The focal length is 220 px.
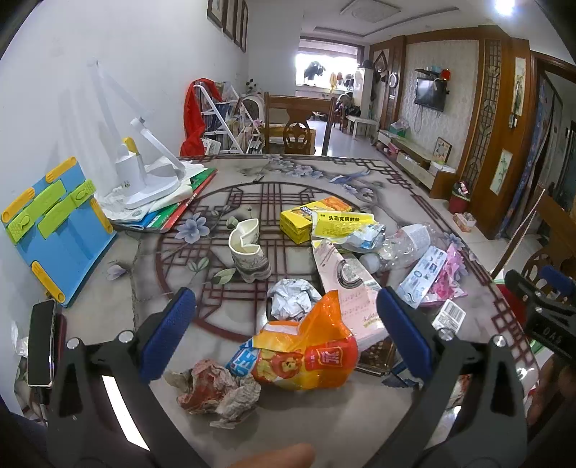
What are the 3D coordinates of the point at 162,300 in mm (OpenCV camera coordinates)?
(-177, 106, 268)

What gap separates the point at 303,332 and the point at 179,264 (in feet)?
0.796

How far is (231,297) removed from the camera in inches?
11.36

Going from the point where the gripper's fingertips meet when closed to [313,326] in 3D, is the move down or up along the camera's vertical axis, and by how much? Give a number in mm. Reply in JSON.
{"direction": "down", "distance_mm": 52}

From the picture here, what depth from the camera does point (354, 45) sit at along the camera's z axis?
3919mm

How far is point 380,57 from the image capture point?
137.84 inches

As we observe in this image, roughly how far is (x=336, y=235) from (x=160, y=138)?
31.98 inches

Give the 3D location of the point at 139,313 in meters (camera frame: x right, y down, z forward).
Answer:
(-0.206, 0.122, 0.244)

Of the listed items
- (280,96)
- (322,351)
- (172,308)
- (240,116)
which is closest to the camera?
(172,308)

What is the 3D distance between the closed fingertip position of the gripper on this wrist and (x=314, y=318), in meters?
0.071

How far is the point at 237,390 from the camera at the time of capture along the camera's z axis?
14.0 cm

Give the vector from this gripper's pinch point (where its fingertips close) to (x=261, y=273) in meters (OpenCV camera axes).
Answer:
(-0.034, 0.028, 0.164)

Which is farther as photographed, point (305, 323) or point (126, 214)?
point (126, 214)

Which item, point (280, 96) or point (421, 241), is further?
point (280, 96)

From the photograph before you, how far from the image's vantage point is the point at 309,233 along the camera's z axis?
38.3cm

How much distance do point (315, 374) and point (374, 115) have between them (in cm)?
524.3

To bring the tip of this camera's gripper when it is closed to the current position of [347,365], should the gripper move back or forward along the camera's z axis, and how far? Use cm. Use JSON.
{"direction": "forward", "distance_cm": 3.5}

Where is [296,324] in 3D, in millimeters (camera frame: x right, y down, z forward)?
(10, 94, 196)

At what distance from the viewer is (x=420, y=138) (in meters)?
2.870

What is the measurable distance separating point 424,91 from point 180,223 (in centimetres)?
374.1

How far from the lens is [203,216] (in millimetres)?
439

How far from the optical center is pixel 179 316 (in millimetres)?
86

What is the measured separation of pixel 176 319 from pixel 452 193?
2.758 m

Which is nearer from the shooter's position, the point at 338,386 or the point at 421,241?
the point at 338,386

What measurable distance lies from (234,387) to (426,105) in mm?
3765

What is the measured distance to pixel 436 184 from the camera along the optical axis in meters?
2.230

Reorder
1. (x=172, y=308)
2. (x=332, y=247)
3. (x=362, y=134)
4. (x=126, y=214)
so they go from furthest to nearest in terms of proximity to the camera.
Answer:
(x=362, y=134) → (x=126, y=214) → (x=332, y=247) → (x=172, y=308)
